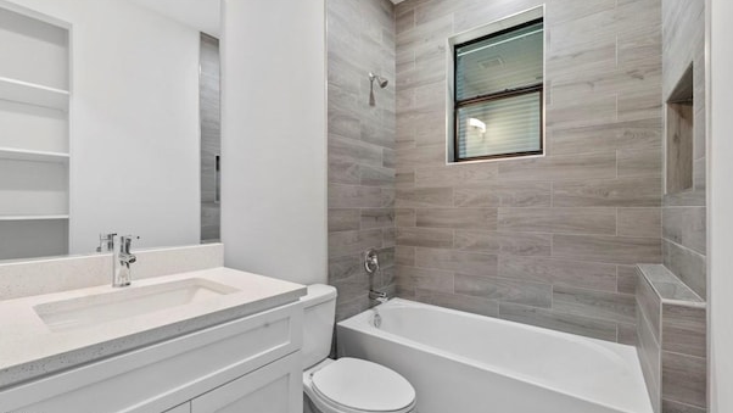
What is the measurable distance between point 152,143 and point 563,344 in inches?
94.3

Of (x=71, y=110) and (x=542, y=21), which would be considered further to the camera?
(x=542, y=21)

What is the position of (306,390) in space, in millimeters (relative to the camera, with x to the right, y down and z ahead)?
(-292, 887, 1531)

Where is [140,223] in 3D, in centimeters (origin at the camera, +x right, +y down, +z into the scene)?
(-94, 7, 132)

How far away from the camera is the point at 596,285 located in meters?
1.91

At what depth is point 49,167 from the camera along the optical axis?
1.10 metres

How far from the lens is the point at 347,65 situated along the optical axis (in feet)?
7.30

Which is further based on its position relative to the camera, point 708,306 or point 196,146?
point 196,146

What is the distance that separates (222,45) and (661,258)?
8.31 feet

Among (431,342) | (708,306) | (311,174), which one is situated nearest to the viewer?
(708,306)

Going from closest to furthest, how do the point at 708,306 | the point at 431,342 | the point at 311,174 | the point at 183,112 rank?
the point at 708,306, the point at 183,112, the point at 311,174, the point at 431,342

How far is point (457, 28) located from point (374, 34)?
0.61 m

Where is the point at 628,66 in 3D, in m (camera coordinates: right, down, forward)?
(1.45, -0.77, 1.82)

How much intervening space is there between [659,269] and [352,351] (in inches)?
67.2

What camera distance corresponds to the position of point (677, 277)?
146 cm

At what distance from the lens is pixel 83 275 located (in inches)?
45.5

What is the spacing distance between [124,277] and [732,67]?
1.97m

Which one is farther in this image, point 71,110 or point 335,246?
point 335,246

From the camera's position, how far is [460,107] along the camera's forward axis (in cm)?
253

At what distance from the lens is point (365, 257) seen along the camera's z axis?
7.68 feet

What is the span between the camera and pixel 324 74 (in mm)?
2049

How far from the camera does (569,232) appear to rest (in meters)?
1.98

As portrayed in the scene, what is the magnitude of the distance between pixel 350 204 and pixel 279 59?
38.5 inches
